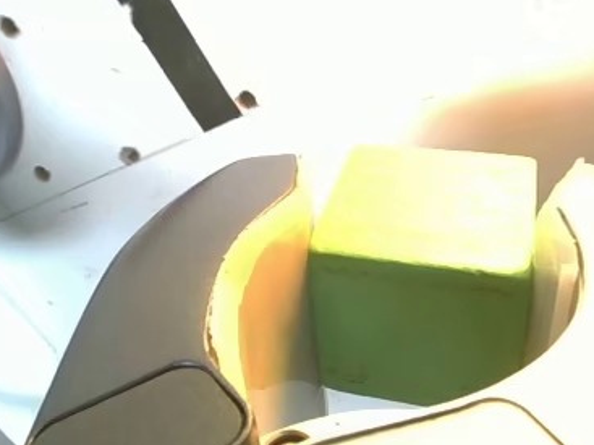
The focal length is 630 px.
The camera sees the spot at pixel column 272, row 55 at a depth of 9 in.
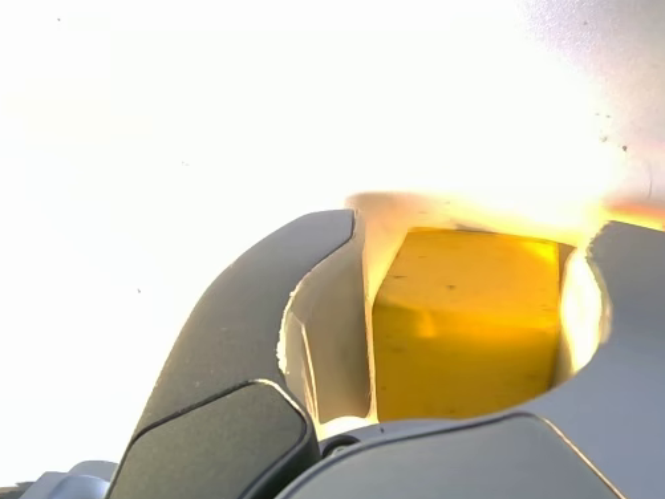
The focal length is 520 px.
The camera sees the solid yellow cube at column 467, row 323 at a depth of 4 in.
